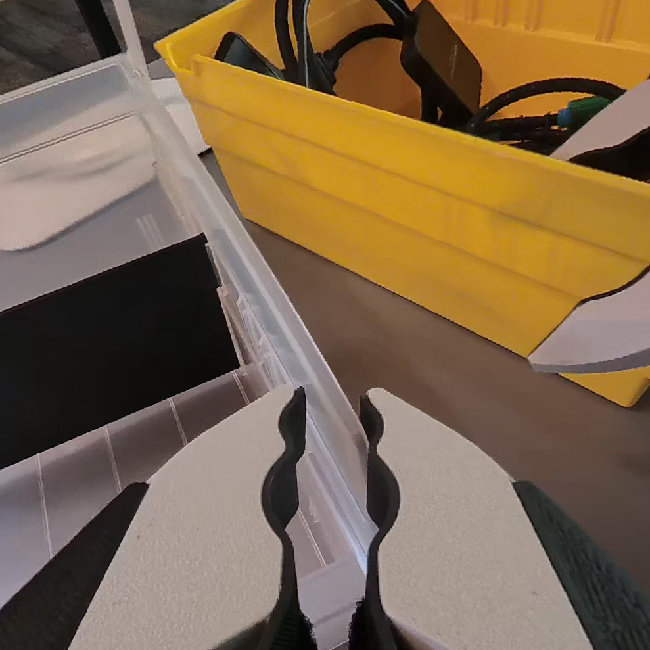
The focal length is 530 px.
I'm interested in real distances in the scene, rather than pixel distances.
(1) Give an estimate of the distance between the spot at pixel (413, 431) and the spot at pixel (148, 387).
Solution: They're about 17.5 cm apart.
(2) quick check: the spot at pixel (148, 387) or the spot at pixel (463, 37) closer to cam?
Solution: I'd say the spot at pixel (148, 387).
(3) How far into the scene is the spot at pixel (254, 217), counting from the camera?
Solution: About 35.4 cm.
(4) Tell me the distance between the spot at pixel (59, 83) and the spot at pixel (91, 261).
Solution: About 10.6 cm.
